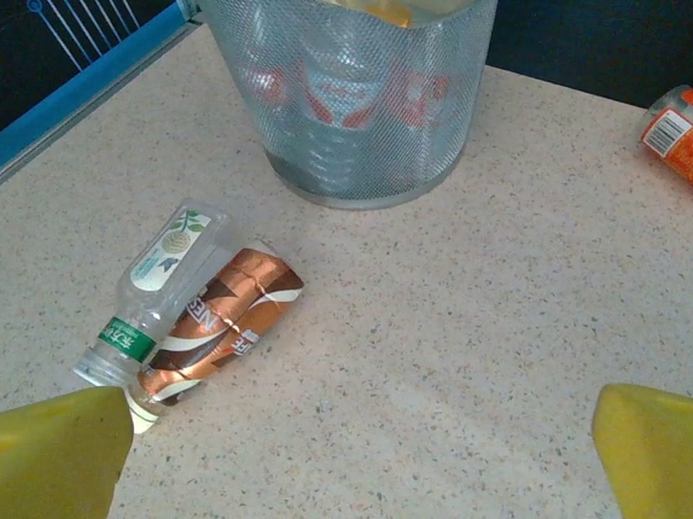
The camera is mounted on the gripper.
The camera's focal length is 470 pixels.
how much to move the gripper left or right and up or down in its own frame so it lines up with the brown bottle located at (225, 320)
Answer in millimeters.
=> left 95 mm and down 134 mm
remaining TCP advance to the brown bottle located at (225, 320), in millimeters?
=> 210 mm
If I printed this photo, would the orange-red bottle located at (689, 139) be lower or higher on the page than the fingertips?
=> higher
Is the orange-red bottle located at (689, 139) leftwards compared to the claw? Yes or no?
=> no
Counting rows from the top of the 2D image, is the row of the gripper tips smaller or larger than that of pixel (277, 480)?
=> smaller
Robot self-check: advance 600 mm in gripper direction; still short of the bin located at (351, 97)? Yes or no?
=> no
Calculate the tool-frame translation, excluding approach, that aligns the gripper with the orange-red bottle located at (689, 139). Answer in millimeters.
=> right 278 mm and down 29 mm
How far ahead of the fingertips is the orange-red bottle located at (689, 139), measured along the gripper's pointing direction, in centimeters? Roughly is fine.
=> 32 cm
